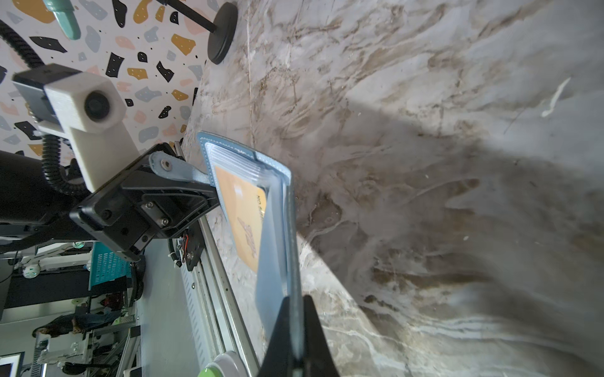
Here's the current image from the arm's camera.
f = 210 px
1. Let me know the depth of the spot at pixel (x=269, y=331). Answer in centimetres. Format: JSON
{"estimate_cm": 14.2}
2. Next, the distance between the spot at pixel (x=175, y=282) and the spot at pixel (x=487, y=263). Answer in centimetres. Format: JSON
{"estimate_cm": 53.9}
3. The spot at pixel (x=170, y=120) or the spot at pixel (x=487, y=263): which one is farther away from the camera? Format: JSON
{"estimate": "spot at pixel (x=170, y=120)"}
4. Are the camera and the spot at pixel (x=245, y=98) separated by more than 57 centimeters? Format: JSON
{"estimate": false}
